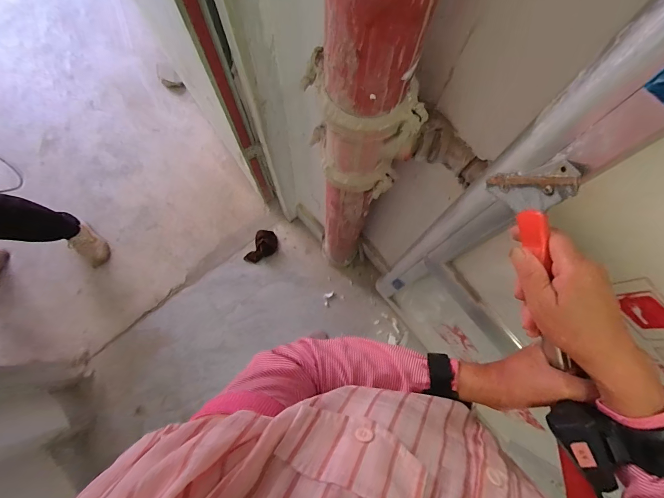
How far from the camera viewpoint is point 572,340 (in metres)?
0.283

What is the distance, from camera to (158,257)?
1369 millimetres

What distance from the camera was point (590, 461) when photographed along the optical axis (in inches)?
11.26

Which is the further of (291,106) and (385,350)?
(291,106)

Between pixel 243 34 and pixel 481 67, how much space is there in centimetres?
37.0

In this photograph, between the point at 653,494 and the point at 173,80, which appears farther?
the point at 173,80

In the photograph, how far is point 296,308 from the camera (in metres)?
1.327

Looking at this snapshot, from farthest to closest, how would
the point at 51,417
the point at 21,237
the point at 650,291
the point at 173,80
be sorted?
1. the point at 173,80
2. the point at 21,237
3. the point at 51,417
4. the point at 650,291

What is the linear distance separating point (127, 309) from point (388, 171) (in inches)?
47.42

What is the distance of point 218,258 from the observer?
1.327 meters

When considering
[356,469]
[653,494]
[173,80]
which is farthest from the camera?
[173,80]

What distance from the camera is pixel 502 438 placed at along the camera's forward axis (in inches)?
42.68

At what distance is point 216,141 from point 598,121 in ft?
4.821

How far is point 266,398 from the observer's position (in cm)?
28.4

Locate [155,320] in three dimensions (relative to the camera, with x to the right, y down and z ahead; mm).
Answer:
(-645, 262, 1242)

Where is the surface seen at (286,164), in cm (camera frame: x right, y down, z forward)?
(-13.2, -24.7, 99.6)

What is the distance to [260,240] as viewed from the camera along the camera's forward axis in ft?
4.458

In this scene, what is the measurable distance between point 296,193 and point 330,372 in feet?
2.952

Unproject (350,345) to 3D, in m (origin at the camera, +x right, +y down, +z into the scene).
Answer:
(0.022, 0.109, 0.385)

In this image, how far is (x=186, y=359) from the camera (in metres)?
1.262

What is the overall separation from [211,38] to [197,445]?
2.317ft

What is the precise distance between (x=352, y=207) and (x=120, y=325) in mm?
1133

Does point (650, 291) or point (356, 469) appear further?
point (650, 291)
